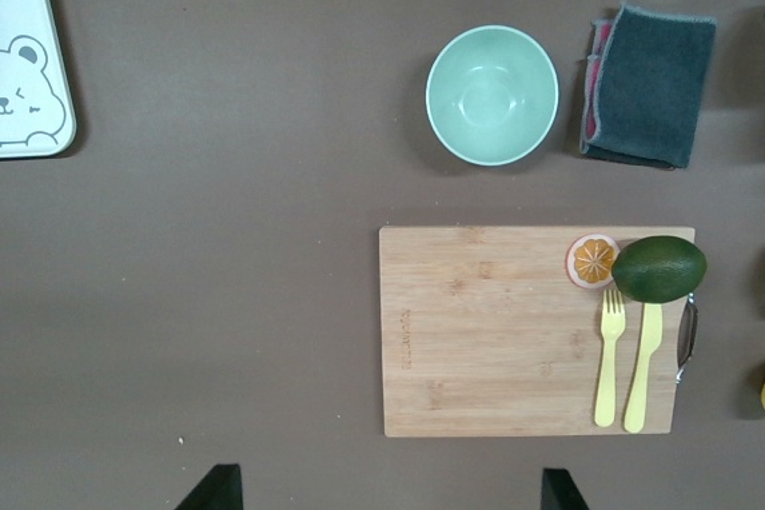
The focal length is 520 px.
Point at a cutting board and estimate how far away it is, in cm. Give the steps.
Location: (494, 343)
Edge pixels: (536, 227), (536, 435)
Apparent size = 435 - 227 = 208 px
True size ≈ 23.7 cm
Depth = focal length * true size / apparent size = 520 * 23.7 / 208 = 59.2 cm
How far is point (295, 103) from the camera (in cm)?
51.3
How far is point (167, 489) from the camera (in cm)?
61.6
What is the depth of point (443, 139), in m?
0.476
